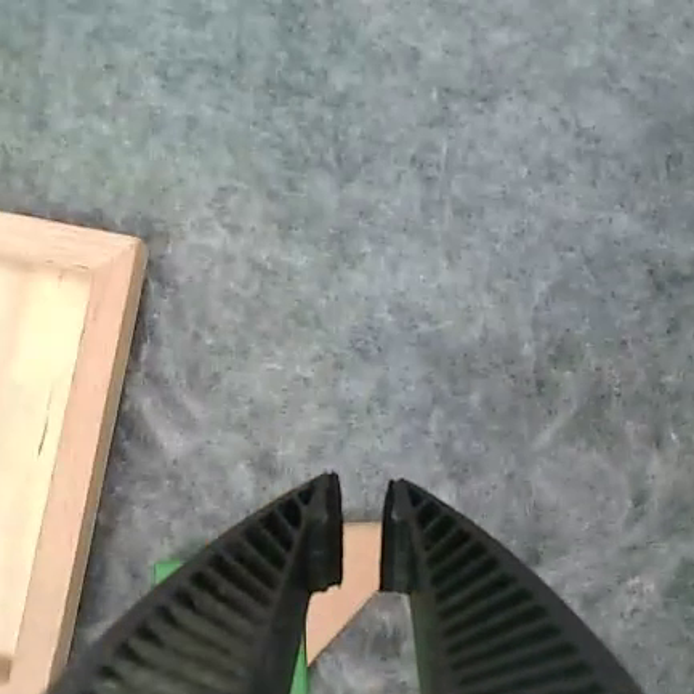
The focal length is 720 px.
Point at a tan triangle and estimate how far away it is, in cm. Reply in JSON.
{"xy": [355, 561], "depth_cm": 18.4}
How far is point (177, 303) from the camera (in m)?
0.191
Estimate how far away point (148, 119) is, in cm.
19.5
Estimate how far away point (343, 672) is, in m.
0.187
